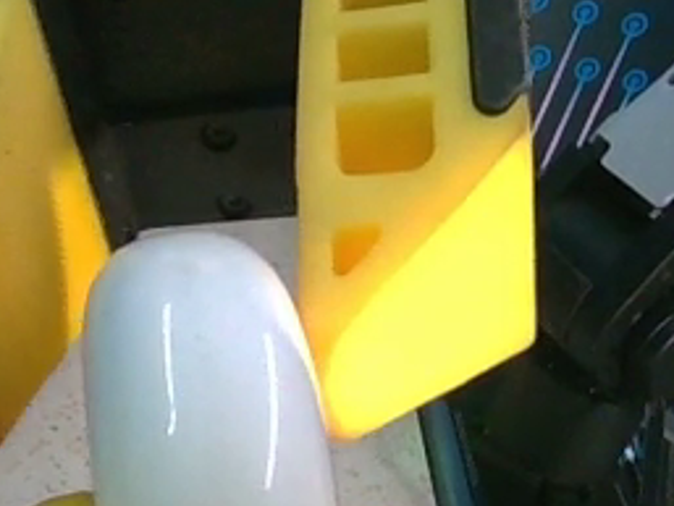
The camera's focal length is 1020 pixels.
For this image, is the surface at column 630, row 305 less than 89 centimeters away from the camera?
Yes
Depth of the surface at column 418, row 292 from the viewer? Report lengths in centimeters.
~10.6 centimeters
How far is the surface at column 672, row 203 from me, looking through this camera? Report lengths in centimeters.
~39.5 centimeters
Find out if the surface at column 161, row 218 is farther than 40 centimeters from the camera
No
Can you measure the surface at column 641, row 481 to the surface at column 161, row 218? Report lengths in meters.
~0.366 meters
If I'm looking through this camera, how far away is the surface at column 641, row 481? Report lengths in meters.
~0.490 meters
